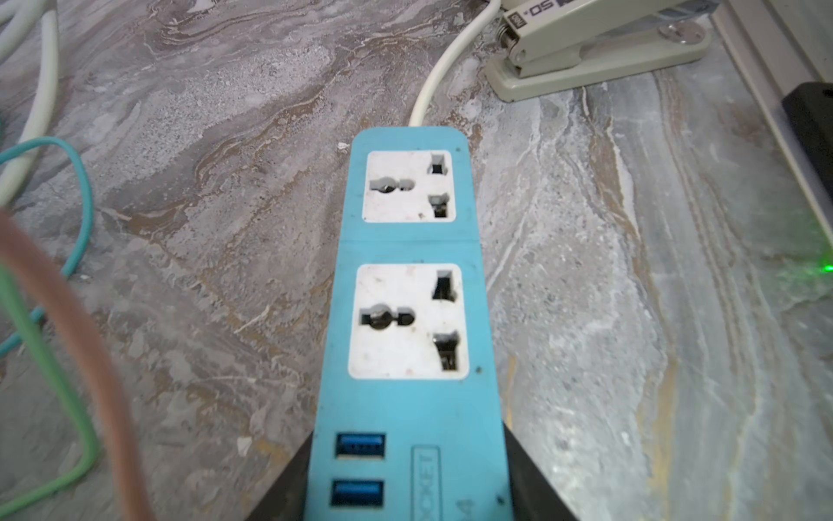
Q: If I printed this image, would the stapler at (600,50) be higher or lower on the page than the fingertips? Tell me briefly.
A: The stapler at (600,50) is higher in the image.
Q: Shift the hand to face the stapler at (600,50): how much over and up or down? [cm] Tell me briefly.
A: Just 11.6 centimetres to the right and 11.8 centimetres up.
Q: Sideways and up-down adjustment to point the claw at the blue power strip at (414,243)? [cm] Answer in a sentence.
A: Correction is 0.2 centimetres to the right and 5.1 centimetres up.
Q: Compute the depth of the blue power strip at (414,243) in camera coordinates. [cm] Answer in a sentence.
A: It's roughly 9.6 centimetres from the lens.
